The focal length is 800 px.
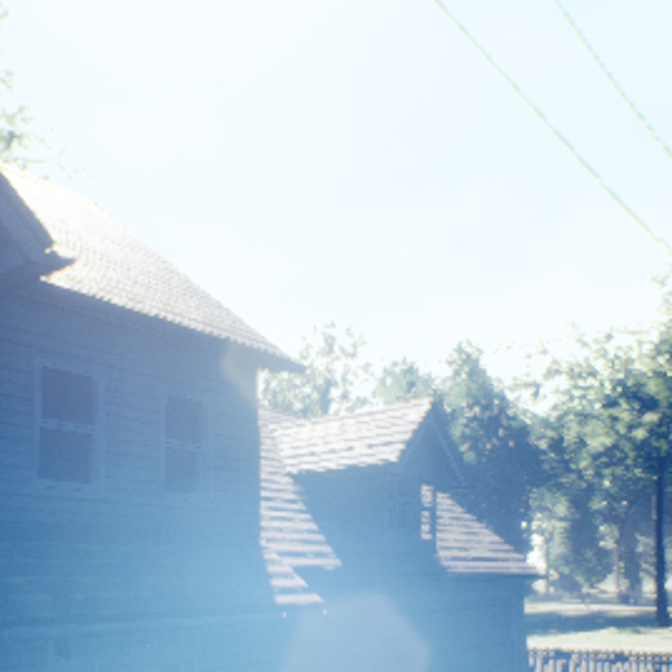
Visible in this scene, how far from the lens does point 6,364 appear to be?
952 cm

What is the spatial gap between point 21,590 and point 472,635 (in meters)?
12.1

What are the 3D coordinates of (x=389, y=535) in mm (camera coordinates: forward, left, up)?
(16069, -1103, -4173)

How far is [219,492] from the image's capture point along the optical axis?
1188 cm

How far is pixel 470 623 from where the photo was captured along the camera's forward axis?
17363mm

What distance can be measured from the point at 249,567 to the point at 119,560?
89.2 inches

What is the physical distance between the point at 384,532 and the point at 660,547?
39904mm

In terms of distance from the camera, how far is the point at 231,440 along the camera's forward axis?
1235 centimetres

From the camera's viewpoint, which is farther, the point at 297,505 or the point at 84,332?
the point at 297,505

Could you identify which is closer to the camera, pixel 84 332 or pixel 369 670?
pixel 84 332

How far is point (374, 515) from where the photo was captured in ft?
51.9

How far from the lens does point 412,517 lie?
16.5 m

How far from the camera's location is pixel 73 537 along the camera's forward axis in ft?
31.1

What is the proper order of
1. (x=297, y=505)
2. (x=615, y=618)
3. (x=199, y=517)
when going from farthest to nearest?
(x=615, y=618), (x=297, y=505), (x=199, y=517)

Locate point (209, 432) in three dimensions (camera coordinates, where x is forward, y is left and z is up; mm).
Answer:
(11933, 1911, -1519)

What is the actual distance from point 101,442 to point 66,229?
482 cm

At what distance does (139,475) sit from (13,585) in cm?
293

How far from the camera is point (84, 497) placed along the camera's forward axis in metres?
9.93

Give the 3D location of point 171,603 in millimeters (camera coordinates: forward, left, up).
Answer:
(9210, 1991, -3252)

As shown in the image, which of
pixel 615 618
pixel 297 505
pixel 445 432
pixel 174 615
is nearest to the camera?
pixel 174 615

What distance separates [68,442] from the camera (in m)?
10.4

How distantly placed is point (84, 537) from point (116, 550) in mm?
432

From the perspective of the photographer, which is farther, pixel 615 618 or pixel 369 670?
pixel 615 618
